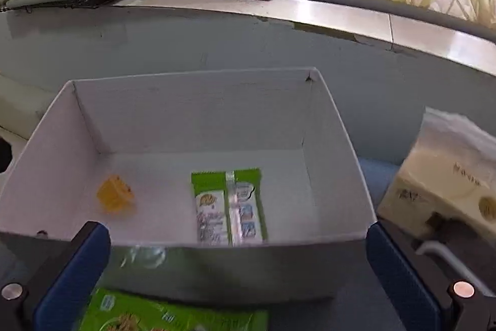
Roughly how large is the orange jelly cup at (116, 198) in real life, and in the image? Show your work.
Real size ≈ 4.3 cm
Endpoints: (102, 182), (128, 211)
Apparent size = √((128 - 102)² + (211 - 182)²) = 39 px
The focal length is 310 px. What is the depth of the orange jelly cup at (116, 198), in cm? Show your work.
Distance from the camera = focal length · real size / apparent size = 310 · 4.3 / 39 = 34.2 cm
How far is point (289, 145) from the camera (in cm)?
39.0
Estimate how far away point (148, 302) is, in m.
0.21
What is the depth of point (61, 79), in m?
0.71
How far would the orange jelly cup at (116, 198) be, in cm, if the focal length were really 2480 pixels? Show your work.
Distance from the camera = focal length · real size / apparent size = 2480 · 4.3 / 39 = 273.4 cm
